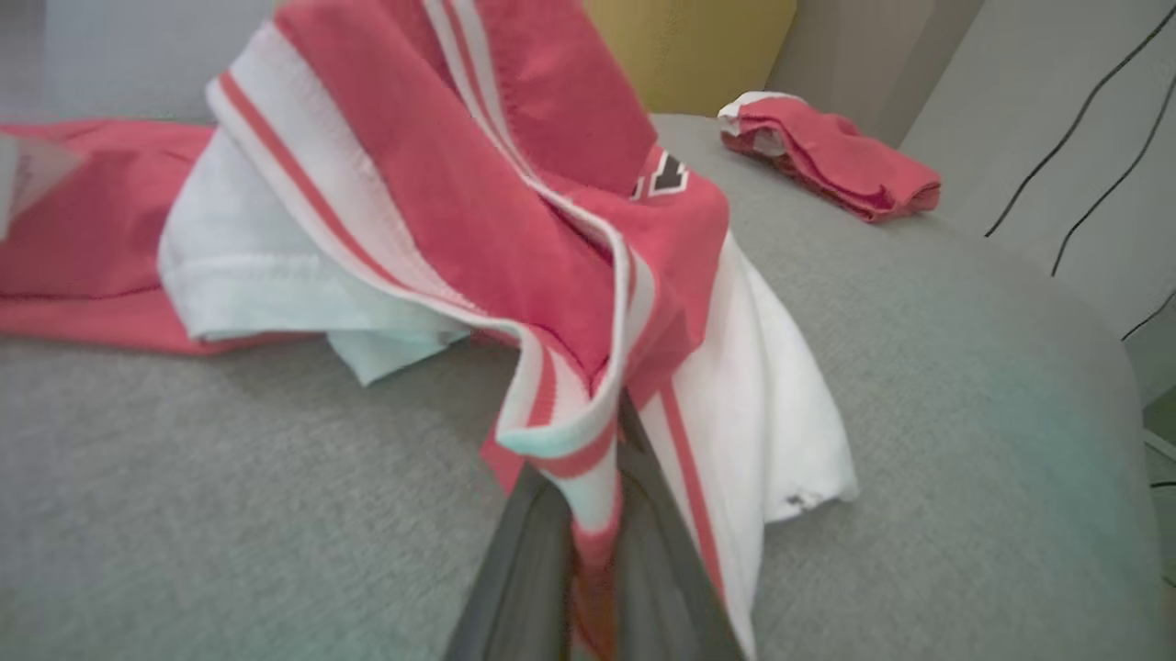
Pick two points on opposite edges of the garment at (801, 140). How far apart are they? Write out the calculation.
Actual span: about 18.1 cm
Edge pixels: (730, 102), (930, 209)
Span in pixels = sqrt((930 - 730)^2 + (209 - 102)^2) = 227 px
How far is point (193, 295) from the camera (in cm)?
10.6
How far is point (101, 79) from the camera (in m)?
0.331
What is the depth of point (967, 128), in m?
0.781
